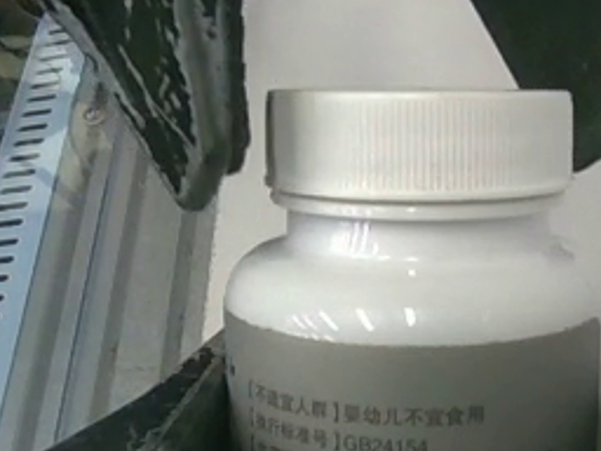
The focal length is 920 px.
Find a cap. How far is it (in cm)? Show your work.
Position in the image: (336, 144)
Endpoints: (268, 145), (571, 145)
Size in pixels = 571 - 268 = 303 px
True size ≈ 3.6 cm
Distance from the camera = focal length · true size / size in pixels = 920 · 3.6 / 303 = 10.9 cm
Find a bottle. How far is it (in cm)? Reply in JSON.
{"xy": [419, 337], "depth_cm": 9.8}
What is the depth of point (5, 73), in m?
0.557
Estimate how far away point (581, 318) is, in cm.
10.6
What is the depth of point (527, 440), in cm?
10.3
